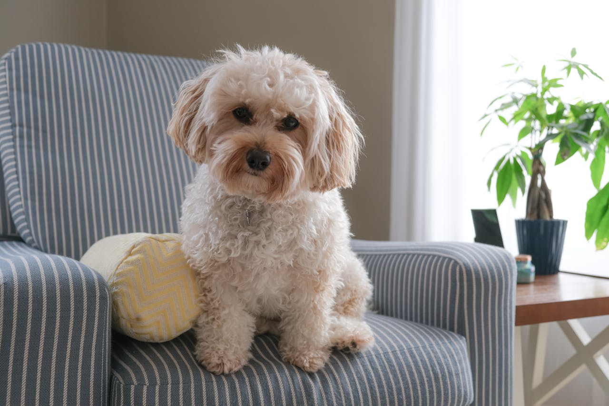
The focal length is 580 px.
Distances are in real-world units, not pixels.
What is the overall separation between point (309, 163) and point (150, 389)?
1.75 ft

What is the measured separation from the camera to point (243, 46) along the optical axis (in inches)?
112

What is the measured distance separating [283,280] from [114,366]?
383 mm

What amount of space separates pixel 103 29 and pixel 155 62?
142 cm

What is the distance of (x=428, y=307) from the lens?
4.99 feet

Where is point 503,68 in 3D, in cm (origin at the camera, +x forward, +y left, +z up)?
(228, -79, 53)

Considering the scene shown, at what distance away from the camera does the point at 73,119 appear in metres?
1.78

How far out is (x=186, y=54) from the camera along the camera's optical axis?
3.03m

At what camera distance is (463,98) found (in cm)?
228

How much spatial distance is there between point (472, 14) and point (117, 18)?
6.37ft

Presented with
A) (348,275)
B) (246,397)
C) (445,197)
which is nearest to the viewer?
(246,397)

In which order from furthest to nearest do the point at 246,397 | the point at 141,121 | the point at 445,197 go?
the point at 445,197 → the point at 141,121 → the point at 246,397

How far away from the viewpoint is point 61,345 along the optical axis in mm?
1005

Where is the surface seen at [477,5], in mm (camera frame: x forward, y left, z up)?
(2254, -676, 772)

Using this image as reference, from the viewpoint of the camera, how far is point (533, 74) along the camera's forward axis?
7.42 ft

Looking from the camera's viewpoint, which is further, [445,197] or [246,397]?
[445,197]

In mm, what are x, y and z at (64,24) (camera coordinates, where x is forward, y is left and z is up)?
(2877, 1195, 893)

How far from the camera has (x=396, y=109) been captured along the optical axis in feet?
7.98

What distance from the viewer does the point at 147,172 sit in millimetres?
1826

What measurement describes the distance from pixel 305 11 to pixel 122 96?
1.16 metres

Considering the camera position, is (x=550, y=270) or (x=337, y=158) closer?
(x=337, y=158)

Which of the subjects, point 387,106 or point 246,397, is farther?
point 387,106

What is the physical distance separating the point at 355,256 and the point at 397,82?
3.52ft
